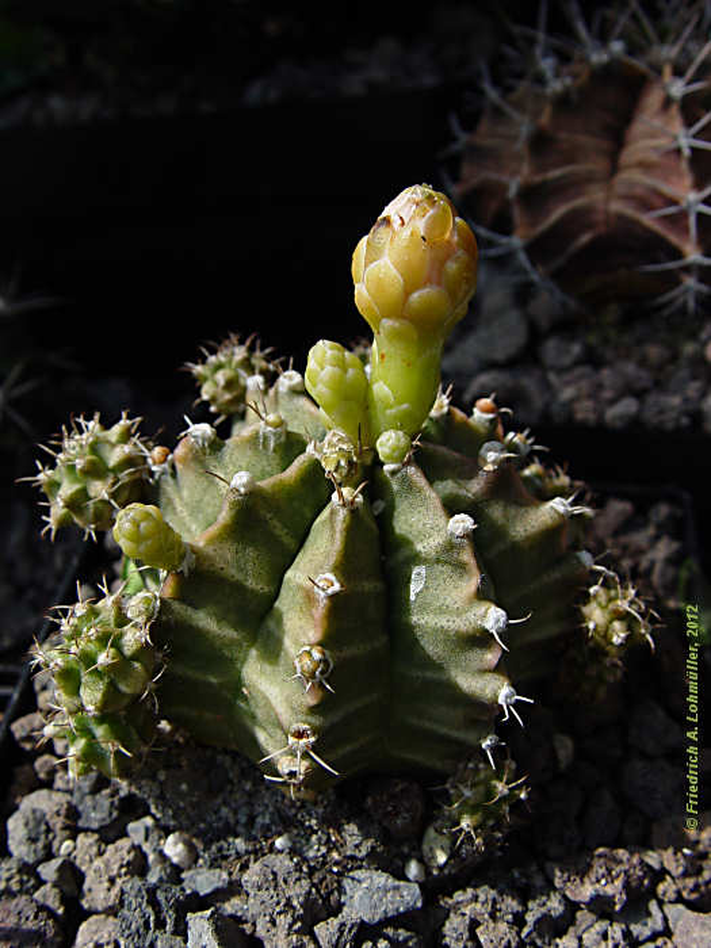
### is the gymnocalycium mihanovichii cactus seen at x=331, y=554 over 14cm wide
No

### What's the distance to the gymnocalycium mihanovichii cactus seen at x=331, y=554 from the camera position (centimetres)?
14.2cm

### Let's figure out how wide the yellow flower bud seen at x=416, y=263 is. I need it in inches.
0.5in

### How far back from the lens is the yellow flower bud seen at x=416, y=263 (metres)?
0.133m

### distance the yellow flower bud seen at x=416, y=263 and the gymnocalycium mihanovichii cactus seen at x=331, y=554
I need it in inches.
1.3in

